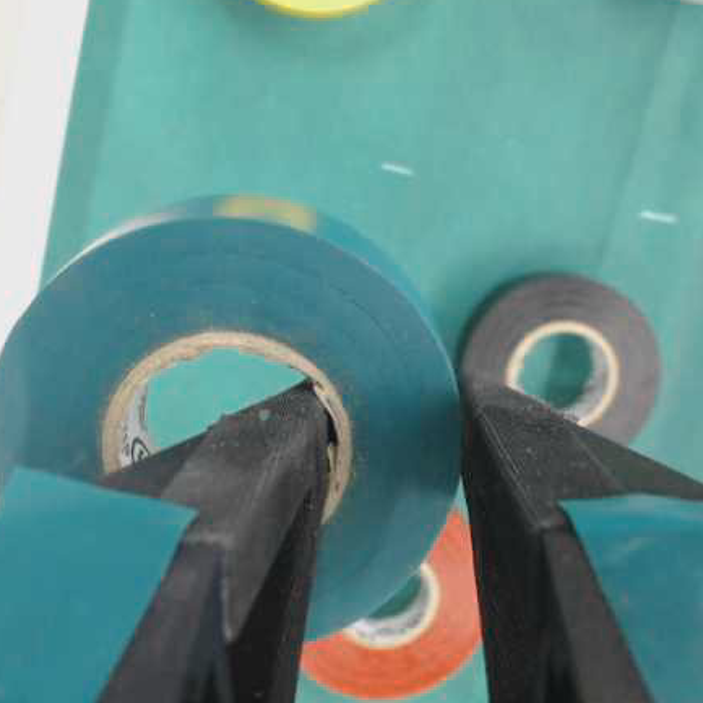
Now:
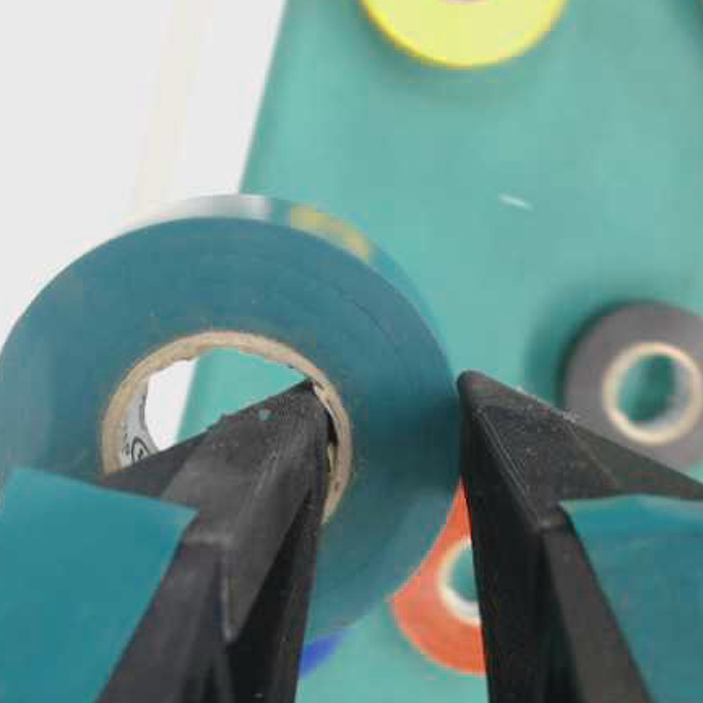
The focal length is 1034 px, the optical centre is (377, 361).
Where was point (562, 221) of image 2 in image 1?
[452, 188]
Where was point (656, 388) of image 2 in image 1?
[568, 372]
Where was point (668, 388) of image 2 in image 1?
[581, 372]
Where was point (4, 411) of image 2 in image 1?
moved
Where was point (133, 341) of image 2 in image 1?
moved
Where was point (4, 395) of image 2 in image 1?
moved
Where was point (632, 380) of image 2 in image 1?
[540, 364]
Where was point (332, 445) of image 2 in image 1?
moved
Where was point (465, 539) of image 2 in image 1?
hidden
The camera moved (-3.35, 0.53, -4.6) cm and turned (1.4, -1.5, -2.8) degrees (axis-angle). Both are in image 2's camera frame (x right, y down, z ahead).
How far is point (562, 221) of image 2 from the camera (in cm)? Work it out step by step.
In image 1: (452, 188)
Lens distortion: small
With the camera's turn undone = (452, 188) rotated by (-1.4, 1.5, 2.8) degrees = (487, 218)
Shift in x = 487 - 562 = -75 px
Pixels from centre = 487 - 377 = 110 px
Depth = (focal length * move right - pixels from centre * move ahead) / shift = (1034 * (-3.35) - 110 * (-4.6)) / (-75) = (-3463.9 - (-506)) / (-75) = -2957.9 / (-75) = 39.4 cm
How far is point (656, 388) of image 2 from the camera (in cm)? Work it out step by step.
In image 1: (568, 372)
Lens distortion: small
With the camera's turn undone = (568, 372) rotated by (-1.4, 1.5, 2.8) degrees = (595, 407)
Shift in x = 595 - 656 = -61 px
Pixels from centre = 595 - 377 = 218 px
Depth = (focal length * move right - pixels from centre * move ahead) / shift = (1034 * (-3.35) - 218 * (-4.6)) / (-61) = (-3463.9 - (-1002.8)) / (-61) = -2461.1 / (-61) = 40.3 cm
